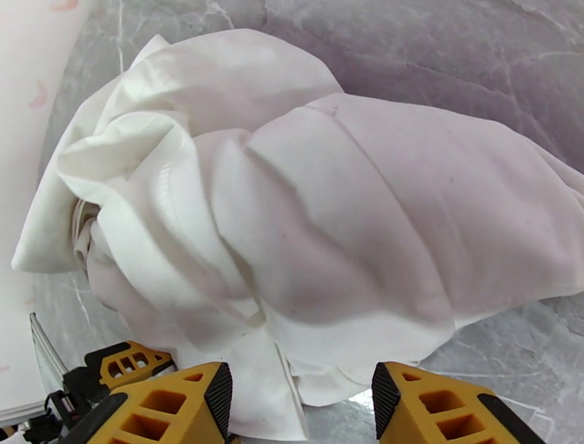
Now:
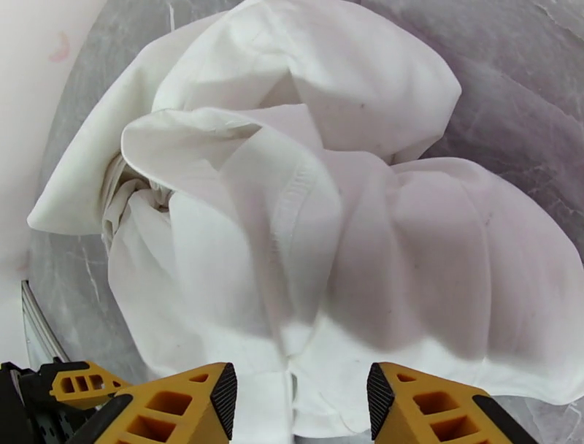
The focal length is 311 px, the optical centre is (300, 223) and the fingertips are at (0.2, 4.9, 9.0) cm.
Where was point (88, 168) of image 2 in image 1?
[50, 215]
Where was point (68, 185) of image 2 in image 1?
[36, 232]
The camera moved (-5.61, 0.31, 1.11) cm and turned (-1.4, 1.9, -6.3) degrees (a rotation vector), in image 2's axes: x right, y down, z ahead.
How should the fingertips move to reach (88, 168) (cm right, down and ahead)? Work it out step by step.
Same point in image 1: (50, 215)
Lens distortion: too large to triangulate
Estimated depth ≈ 14.4 cm
Right of the camera ≈ -12.4 cm
Down from the camera ≈ -3.2 cm
From the fingertips = (right, down, depth) - fingertips = (-12.4, -3.2, 14.4) - (0.2, 4.9, 9.0) = (-12.6, -8.1, 5.4) cm
Would closing now pinch that exact spot? no
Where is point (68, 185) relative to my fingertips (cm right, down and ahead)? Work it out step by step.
Same point in image 1: (36, 232)
Lens distortion: too large to triangulate
Estimated depth ≈ 13.9 cm
Right of the camera ≈ -13.6 cm
Down from the camera ≈ -2.2 cm
From the fingertips = (right, down, depth) - fingertips = (-13.6, -2.2, 13.9) - (0.2, 4.9, 9.0) = (-13.8, -7.1, 4.9) cm
Would closing now pinch that exact spot? no
